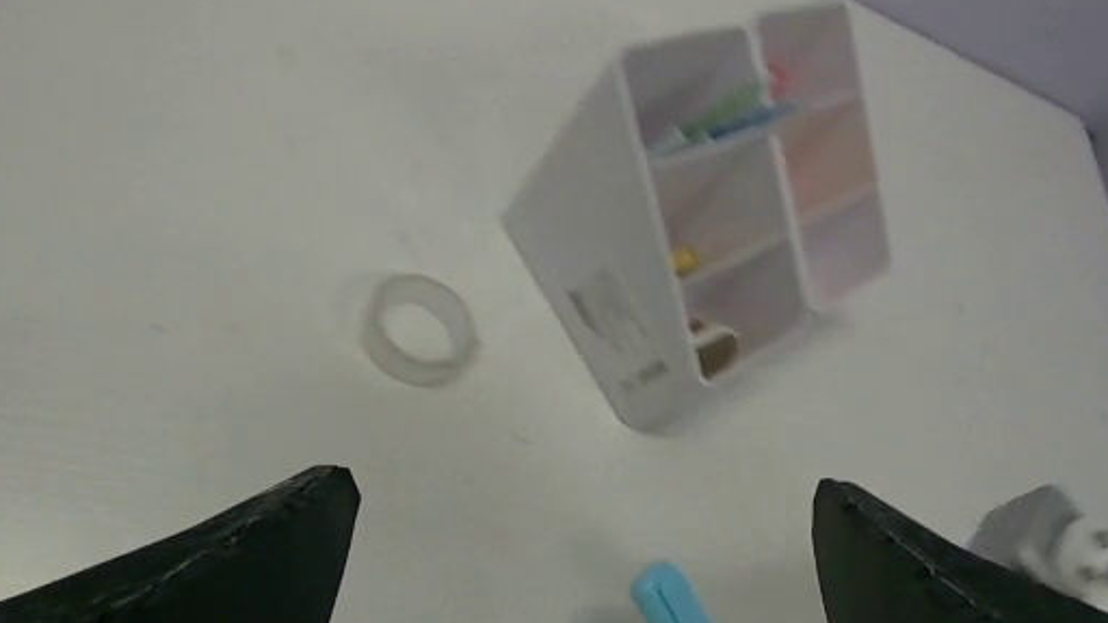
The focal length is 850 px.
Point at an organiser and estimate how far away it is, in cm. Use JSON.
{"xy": [695, 217], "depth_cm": 48.1}
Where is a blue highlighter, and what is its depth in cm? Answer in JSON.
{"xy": [663, 593], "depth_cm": 33.3}
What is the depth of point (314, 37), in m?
0.437
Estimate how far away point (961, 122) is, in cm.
75.5
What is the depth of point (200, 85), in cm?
39.7
